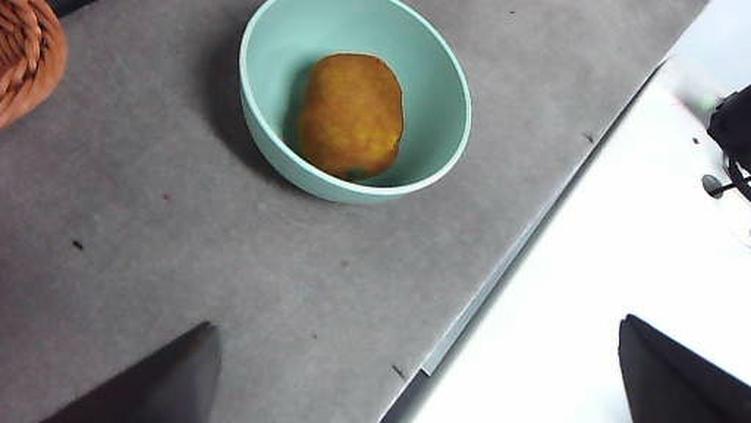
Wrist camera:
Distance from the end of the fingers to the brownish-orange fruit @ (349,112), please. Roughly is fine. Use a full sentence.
The Euclidean distance from the gripper fingertips to the brownish-orange fruit @ (349,112) is 221 mm.
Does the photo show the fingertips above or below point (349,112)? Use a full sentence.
The fingertips appear below point (349,112) in the photo.
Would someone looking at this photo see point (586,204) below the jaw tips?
No.
